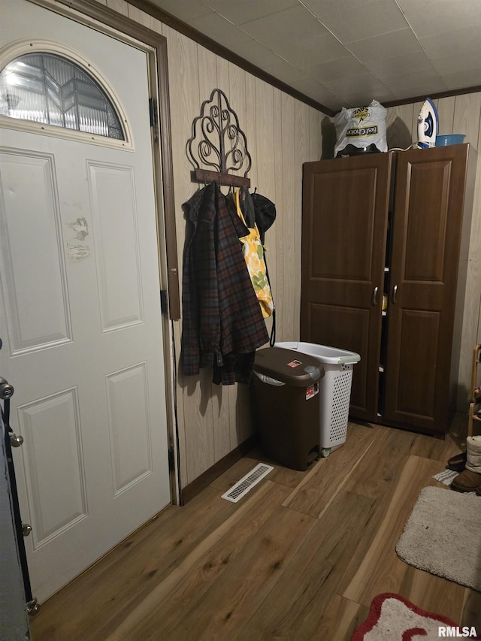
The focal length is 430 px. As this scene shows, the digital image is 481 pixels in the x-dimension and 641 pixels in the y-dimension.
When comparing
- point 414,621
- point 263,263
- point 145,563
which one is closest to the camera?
point 414,621

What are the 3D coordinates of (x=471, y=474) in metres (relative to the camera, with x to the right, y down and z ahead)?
(1.26, 0.84, 2.35)

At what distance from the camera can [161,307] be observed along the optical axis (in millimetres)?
2070

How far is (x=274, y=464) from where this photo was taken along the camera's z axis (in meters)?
2.66

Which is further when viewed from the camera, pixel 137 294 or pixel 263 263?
pixel 263 263

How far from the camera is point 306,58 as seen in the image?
2361 mm

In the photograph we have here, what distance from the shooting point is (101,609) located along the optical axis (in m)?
1.64

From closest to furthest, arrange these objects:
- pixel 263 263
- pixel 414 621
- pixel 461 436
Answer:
pixel 414 621 → pixel 263 263 → pixel 461 436

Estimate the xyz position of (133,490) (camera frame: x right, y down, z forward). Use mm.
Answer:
(-500, 793, 2012)

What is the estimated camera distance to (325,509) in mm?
2215

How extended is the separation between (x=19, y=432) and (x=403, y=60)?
2.67 metres

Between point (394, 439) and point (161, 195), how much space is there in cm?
219

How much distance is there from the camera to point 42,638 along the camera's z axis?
1521 millimetres

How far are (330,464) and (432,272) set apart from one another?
4.53ft

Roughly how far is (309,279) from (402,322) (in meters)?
0.74

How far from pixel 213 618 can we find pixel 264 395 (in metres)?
1.19

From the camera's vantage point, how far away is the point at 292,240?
3.10m

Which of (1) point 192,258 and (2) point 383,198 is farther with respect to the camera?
(2) point 383,198

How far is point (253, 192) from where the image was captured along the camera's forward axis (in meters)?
2.59

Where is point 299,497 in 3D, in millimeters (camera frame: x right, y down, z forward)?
(318, 951, 2320)

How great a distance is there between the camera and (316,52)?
2283 millimetres

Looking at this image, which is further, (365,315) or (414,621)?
(365,315)

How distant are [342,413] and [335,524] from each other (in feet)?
2.61
